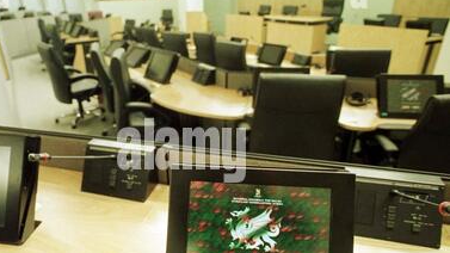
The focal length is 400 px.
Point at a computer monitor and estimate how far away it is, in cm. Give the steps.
Position in the image: (260, 240)
Opposite edges: (167, 238), (351, 245)
Span in pixels = √((351 − 167)² + (245 − 238)²) = 184 px
Actual span ≈ 41.2 cm
Depth = focal length × actual span ÷ span in pixels = 400 × 41.2 ÷ 184 = 89.6 cm
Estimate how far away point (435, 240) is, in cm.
101.4
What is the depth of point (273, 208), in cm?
89.8
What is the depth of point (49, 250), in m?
1.088
